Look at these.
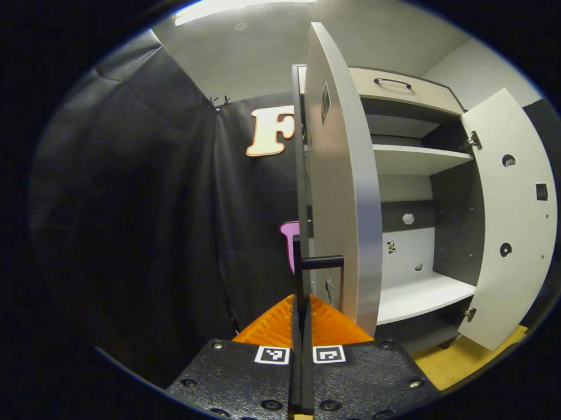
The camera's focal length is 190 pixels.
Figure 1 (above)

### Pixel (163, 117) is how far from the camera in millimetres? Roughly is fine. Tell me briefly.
It's roughly 423 mm from the lens.

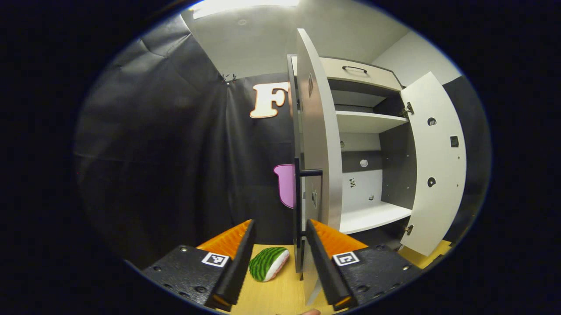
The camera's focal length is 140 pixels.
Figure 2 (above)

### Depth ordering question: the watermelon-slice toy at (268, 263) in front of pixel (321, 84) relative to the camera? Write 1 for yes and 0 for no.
0

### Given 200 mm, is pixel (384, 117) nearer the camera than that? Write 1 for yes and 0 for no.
0

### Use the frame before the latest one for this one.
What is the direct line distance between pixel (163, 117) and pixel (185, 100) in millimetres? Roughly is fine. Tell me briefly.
My estimate is 176 mm.

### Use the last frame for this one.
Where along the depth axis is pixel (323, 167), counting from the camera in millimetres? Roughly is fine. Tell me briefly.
160 mm or so.

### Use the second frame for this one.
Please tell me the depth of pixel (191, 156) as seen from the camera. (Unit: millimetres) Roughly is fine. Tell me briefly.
Pixel (191, 156) sits about 479 mm away.

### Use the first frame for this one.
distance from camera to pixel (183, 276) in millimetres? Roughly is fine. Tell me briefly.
It's 525 mm away.

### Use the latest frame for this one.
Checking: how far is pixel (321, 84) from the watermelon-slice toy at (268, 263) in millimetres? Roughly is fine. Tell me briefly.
Somewhere around 709 mm.

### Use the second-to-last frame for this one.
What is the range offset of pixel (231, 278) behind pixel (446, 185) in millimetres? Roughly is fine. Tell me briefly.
Approximately 336 mm.

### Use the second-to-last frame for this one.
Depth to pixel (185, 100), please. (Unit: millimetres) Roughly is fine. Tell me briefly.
Around 521 mm.

